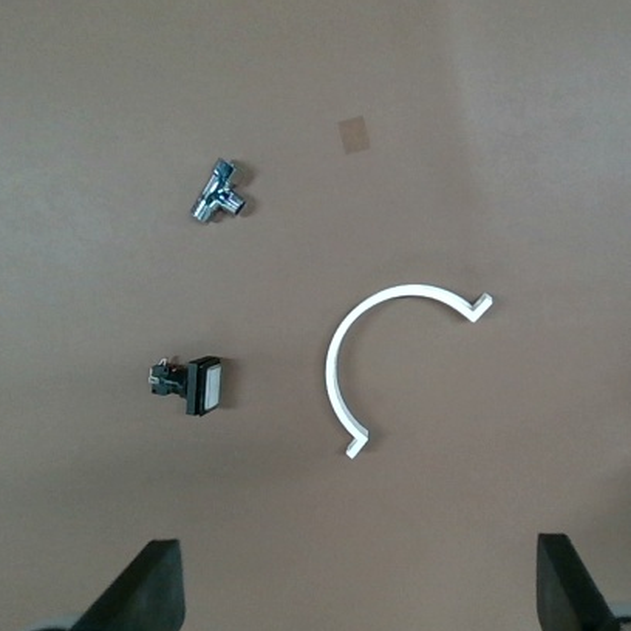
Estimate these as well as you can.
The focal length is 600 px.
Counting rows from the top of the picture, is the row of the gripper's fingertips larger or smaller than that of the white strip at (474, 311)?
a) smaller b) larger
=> b) larger
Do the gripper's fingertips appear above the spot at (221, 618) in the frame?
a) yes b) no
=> a) yes
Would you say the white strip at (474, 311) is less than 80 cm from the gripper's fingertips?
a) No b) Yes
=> b) Yes
